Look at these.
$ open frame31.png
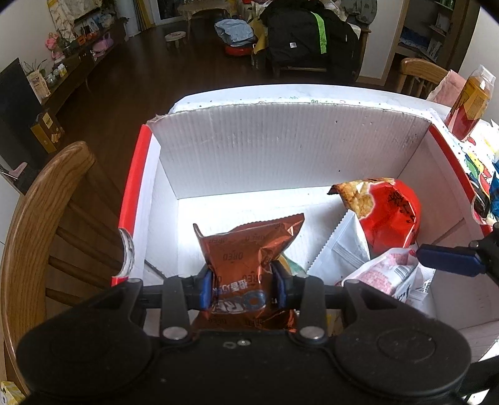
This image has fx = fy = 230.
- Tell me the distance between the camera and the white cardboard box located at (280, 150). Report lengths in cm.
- 20.9 centimeters.
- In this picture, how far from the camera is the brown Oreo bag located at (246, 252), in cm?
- 12.8 centimeters.
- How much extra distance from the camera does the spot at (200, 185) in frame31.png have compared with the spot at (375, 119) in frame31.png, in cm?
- 5.7 centimeters.
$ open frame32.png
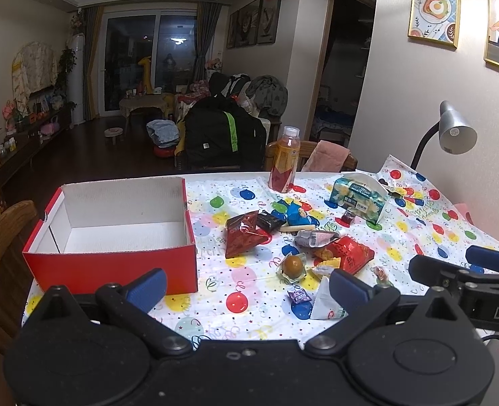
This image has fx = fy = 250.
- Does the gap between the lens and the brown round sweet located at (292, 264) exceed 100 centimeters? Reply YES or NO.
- NO.
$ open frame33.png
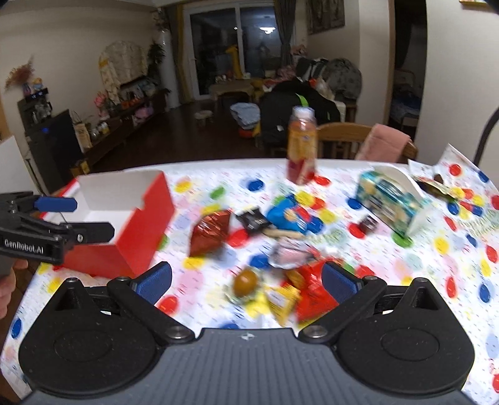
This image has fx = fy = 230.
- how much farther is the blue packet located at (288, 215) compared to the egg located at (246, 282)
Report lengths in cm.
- 7.6 centimeters.
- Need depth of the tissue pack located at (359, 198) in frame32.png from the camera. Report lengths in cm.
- 64.6 centimeters.
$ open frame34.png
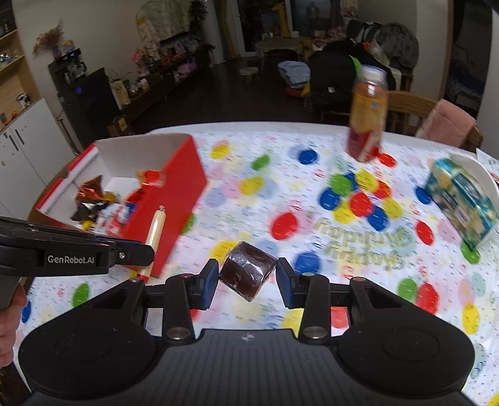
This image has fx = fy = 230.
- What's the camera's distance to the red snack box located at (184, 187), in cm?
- 36.2 centimeters.
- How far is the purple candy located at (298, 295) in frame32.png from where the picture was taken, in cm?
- 40.0 centimeters.
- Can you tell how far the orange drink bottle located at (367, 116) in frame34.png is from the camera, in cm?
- 34.9 centimeters.
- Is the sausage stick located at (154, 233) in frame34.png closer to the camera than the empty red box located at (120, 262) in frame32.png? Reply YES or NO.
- YES.
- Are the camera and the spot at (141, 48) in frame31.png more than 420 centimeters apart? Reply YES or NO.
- NO.
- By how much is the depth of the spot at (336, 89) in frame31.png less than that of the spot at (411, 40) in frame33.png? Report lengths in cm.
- 193.4 centimeters.
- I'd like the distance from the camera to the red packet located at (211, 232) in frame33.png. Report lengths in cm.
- 39.7 centimeters.
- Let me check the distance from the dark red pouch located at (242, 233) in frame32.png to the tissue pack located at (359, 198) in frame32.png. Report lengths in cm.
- 36.6 centimeters.
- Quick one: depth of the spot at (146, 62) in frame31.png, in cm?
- 209.1 centimeters.
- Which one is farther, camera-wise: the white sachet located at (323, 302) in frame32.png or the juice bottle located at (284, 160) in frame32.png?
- The juice bottle.
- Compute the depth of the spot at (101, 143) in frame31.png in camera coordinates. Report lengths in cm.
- 139.5 centimeters.
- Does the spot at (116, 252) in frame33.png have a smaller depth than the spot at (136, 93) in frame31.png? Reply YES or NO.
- YES.
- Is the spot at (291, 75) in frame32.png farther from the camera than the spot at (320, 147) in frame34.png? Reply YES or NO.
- YES.
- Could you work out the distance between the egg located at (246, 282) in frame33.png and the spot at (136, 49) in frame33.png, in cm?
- 444.5 centimeters.
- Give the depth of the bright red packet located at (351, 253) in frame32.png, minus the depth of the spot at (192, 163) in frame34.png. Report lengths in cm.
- 6.8 centimeters.
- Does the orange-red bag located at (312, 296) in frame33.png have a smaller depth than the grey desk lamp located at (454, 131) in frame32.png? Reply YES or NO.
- YES.
